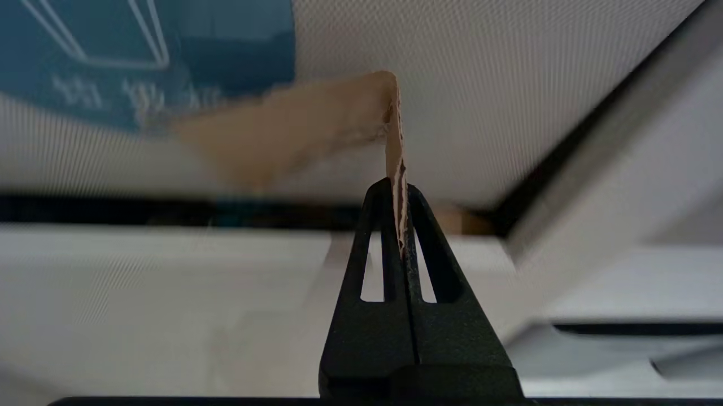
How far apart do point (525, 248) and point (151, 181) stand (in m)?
0.174

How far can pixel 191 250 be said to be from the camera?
167 millimetres

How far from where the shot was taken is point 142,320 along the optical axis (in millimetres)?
216

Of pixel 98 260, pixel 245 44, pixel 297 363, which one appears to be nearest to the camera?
pixel 245 44

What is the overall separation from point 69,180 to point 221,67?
85 mm

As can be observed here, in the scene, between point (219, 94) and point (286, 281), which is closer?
point (219, 94)

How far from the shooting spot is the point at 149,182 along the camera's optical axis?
0.147m

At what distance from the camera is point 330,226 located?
0.583ft

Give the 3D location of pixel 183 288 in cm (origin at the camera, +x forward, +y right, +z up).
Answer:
(18.9, -9.0, -4.2)

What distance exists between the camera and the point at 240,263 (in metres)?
0.173

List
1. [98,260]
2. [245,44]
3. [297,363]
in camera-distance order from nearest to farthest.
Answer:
[245,44] < [98,260] < [297,363]

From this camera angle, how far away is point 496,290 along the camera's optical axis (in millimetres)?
223

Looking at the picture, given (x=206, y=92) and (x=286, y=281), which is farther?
(x=286, y=281)

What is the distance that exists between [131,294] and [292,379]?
0.221m

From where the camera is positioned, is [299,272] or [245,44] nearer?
[245,44]

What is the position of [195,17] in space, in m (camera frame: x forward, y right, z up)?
(0.094, -0.042, 0.048)

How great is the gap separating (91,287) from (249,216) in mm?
87

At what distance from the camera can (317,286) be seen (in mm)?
201

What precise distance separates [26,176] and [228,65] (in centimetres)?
9.6

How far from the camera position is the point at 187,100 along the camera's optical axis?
0.116 m

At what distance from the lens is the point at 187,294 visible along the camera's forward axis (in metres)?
0.195

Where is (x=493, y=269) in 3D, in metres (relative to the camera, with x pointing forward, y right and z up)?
(0.199, 0.072, -0.034)

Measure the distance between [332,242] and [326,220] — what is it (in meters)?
0.011
